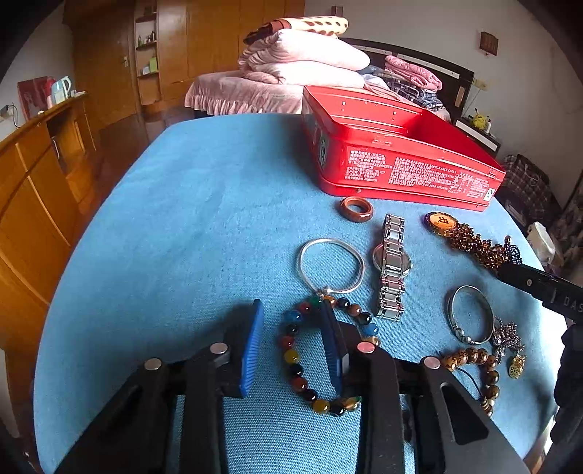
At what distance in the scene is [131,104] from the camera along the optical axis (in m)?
2.158

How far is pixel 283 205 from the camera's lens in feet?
0.615

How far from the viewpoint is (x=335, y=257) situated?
15.4cm

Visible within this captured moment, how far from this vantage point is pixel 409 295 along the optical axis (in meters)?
0.137

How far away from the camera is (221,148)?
257 mm

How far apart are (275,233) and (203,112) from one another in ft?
6.325

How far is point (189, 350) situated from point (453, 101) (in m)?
2.704

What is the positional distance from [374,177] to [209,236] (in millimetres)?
149

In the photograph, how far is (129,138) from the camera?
5.517 feet

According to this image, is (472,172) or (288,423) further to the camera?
(472,172)

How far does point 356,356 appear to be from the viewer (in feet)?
0.239

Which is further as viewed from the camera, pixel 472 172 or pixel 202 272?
pixel 472 172

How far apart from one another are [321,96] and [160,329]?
38.2 centimetres

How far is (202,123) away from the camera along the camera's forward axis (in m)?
0.326

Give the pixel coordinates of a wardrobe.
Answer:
[109,62]

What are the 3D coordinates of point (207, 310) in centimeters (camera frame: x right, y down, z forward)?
(-5.0, 3.7, 12.2)

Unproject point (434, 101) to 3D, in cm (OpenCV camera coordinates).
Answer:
(115.2, -118.3, 122.7)

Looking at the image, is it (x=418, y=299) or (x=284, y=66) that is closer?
(x=418, y=299)
